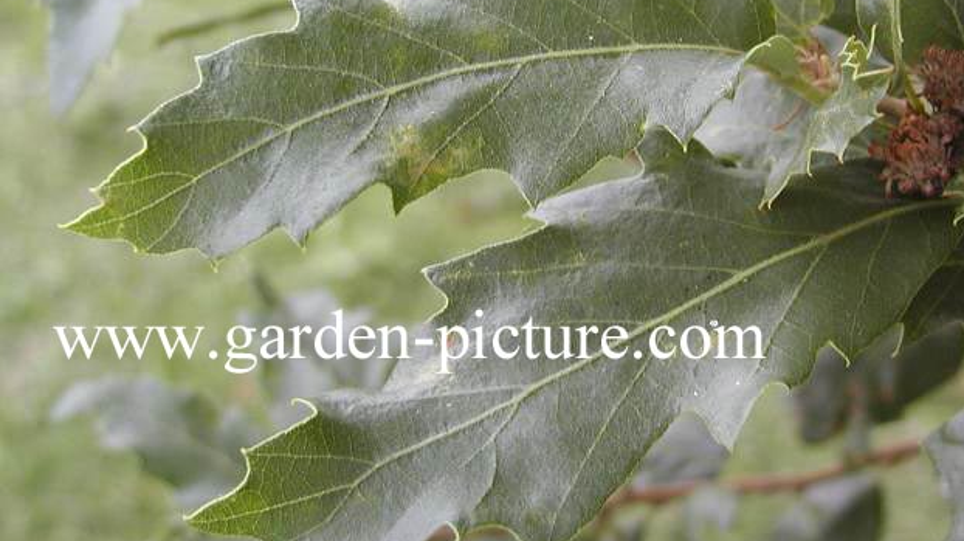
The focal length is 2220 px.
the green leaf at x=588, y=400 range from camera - 26.2 cm
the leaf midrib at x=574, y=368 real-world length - 9.8 cm
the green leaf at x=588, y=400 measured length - 9.4 cm
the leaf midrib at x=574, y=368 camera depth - 26.4 cm
